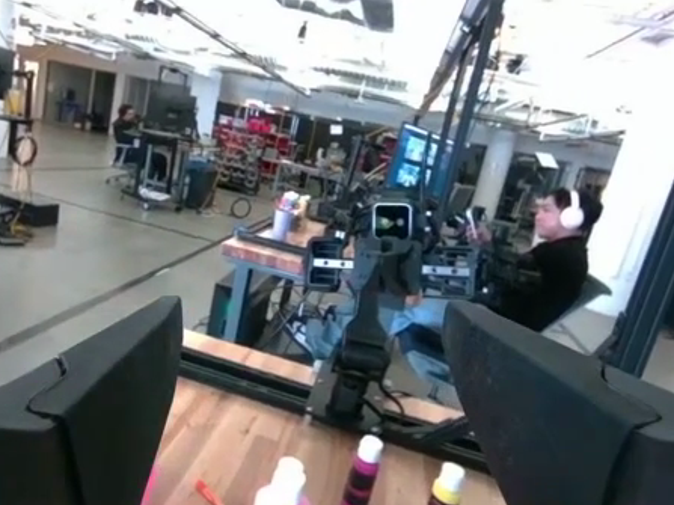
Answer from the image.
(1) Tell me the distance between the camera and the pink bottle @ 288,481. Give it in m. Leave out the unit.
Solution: 0.42
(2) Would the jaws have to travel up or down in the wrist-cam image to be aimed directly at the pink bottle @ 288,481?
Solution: down
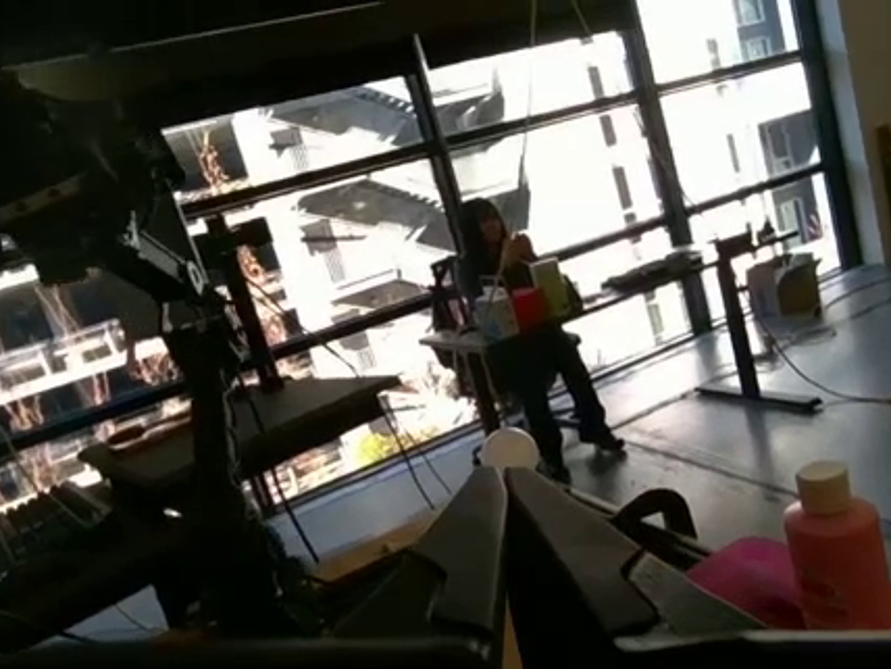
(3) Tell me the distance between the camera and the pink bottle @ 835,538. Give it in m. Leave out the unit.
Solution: 0.37
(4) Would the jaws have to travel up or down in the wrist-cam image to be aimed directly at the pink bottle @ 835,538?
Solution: down
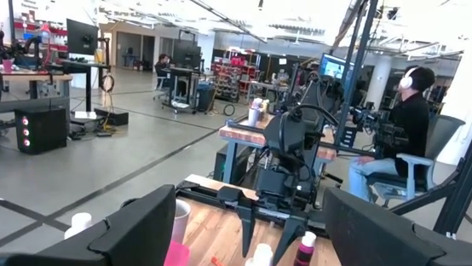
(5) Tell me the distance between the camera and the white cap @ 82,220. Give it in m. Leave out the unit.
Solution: 0.43
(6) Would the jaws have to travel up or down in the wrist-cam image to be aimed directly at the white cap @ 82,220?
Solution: down
